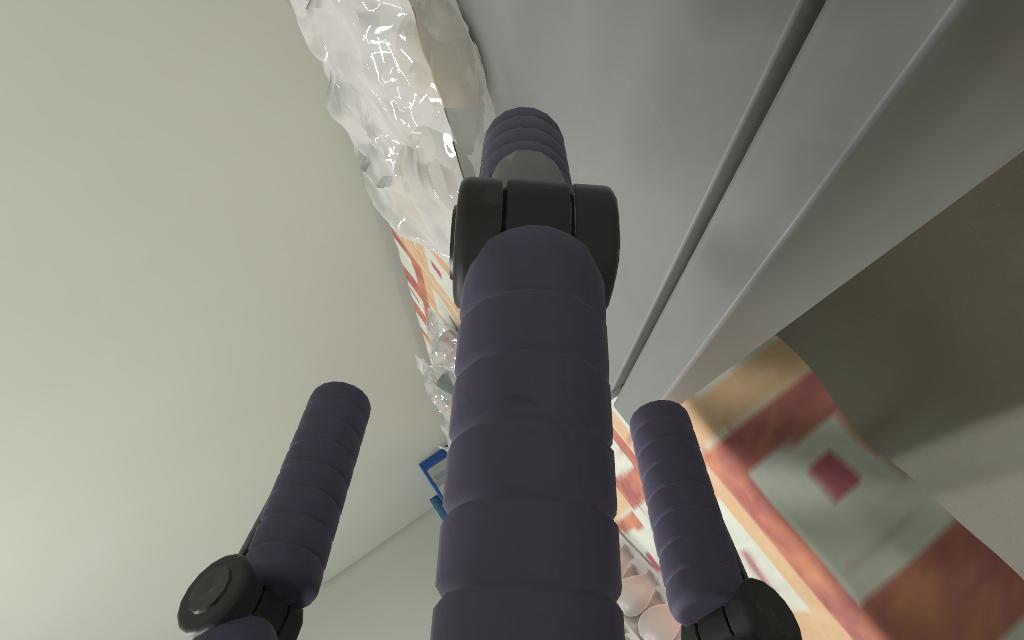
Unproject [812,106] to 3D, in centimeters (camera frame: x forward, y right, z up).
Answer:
(11.2, 5.2, 3.7)

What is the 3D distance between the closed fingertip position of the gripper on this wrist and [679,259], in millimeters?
70

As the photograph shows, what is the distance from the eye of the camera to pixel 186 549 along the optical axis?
5.332 ft

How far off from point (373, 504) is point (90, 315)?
1.732 metres

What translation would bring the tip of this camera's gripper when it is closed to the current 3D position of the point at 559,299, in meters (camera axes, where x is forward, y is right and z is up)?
(-0.076, 0.005, 0.010)

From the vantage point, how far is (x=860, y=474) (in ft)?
1.338

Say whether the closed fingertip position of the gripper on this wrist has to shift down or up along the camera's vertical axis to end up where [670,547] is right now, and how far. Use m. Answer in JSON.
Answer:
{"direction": "down", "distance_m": 0.033}

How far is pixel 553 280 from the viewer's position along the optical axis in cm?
5.6

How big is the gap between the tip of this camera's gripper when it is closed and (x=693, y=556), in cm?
5.0

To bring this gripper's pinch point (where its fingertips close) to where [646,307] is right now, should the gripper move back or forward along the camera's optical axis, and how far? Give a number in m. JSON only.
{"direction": "forward", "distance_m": 0.075}

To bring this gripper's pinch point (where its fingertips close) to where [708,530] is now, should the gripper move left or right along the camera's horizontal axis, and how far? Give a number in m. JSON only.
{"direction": "right", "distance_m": 0.037}

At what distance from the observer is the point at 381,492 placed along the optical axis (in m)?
2.337

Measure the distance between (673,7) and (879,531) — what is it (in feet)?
1.254

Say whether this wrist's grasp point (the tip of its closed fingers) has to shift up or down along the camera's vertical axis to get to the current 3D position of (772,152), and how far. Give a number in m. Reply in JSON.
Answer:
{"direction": "up", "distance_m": 0.041}

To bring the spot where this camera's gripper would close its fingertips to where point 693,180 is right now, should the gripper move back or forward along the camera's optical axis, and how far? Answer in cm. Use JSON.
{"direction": "forward", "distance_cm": 1.8}

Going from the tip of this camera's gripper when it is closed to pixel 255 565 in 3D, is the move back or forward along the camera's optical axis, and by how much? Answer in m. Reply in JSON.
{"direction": "back", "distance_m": 0.023}

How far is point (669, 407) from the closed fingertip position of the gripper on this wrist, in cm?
4.0

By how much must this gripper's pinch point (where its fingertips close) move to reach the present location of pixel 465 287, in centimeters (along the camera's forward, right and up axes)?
(-7.0, -0.3, 1.2)

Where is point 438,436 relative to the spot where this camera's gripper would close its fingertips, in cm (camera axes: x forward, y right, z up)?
(208.5, -25.1, -39.0)

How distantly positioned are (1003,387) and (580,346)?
53.69 inches
